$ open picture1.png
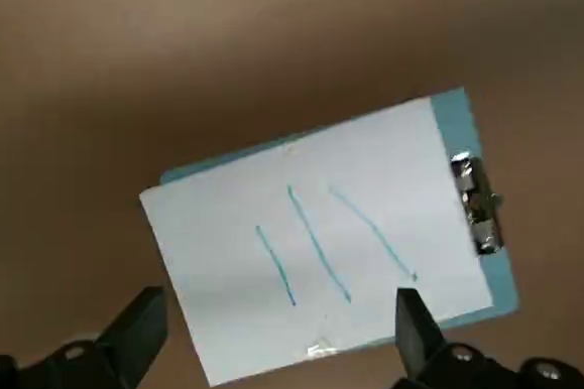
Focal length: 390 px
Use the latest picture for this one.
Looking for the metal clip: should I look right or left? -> right
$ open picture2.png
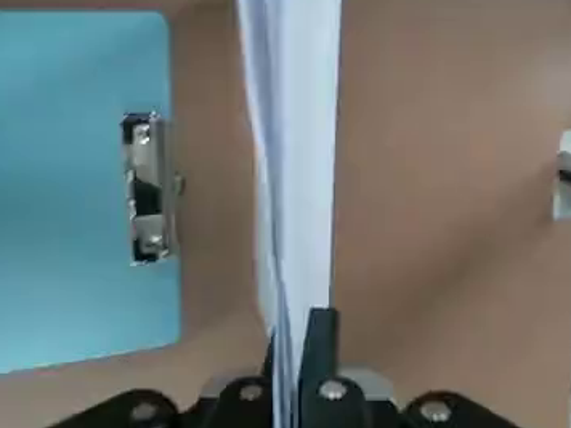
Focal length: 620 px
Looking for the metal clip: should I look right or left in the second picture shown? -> left
